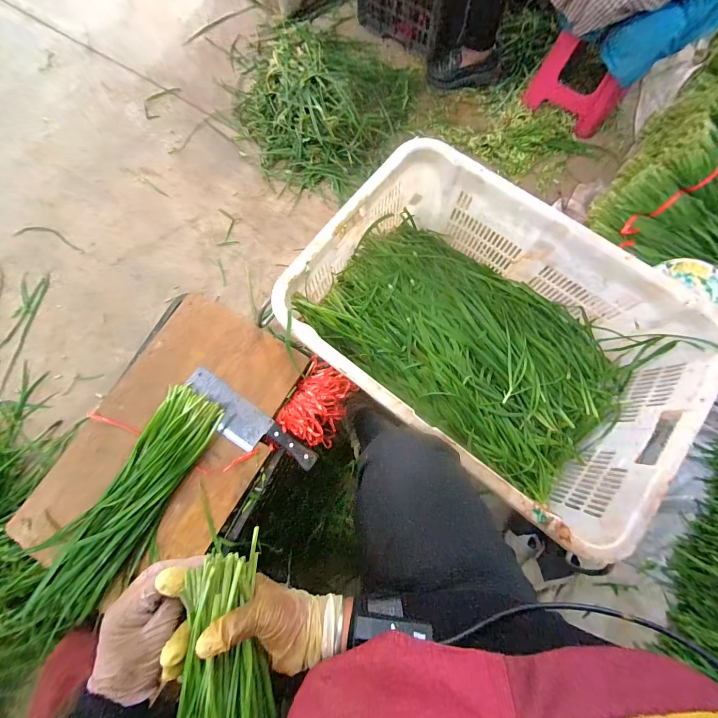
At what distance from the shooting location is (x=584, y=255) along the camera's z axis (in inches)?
23.20

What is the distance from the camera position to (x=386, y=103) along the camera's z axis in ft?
3.373

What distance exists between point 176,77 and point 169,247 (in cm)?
64.4

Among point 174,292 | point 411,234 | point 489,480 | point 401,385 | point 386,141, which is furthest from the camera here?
point 386,141

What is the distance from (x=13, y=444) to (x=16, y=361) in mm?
219

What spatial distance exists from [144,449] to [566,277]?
2.776ft

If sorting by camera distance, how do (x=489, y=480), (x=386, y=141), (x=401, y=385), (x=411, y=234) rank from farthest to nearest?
(x=386, y=141), (x=411, y=234), (x=401, y=385), (x=489, y=480)

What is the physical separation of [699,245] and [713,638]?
878mm

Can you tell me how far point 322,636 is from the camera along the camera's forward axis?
0.313 m

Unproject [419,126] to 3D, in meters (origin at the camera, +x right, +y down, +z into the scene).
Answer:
(0.198, -0.766, 1.053)

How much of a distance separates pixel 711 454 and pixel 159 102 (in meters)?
1.930

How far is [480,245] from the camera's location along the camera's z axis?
742mm

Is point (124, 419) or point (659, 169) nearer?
point (124, 419)

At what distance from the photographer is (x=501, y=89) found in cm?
107.6

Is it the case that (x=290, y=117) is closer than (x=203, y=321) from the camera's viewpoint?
No

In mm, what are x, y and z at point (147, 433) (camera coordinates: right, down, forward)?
(-343, 121, 519)

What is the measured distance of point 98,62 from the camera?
44.30 inches

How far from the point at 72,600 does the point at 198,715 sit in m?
0.366

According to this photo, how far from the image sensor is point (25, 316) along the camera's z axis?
88.5 cm

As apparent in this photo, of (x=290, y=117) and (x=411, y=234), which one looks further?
(x=290, y=117)

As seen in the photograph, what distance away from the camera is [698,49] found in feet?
3.720

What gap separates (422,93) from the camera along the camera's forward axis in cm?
107.9

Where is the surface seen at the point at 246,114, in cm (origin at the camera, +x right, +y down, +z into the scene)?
(-36.7, -79.5, 104.0)
